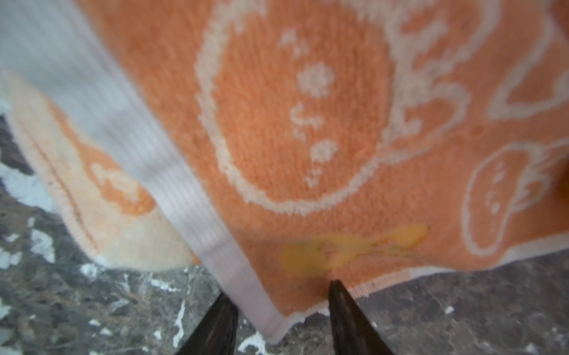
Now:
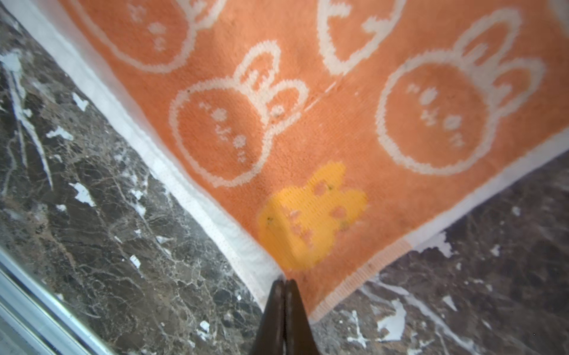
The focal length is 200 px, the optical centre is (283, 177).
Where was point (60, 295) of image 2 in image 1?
out of view
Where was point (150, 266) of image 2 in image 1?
out of view
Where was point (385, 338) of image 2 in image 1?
out of view
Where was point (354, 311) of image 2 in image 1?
out of view
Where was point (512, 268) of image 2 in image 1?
[384, 300]
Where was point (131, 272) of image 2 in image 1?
out of view
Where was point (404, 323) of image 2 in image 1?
out of view
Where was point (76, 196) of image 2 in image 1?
out of view
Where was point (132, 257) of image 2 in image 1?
out of view
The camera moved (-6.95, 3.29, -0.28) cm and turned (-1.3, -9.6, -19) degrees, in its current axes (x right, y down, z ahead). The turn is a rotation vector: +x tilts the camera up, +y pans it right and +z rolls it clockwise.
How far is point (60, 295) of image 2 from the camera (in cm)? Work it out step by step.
In image 1: out of view, so can't triangulate
Estimated depth ≈ 15.6 cm
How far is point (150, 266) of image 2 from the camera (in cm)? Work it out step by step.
In image 1: out of view, so can't triangulate
Estimated depth ≈ 13.7 cm
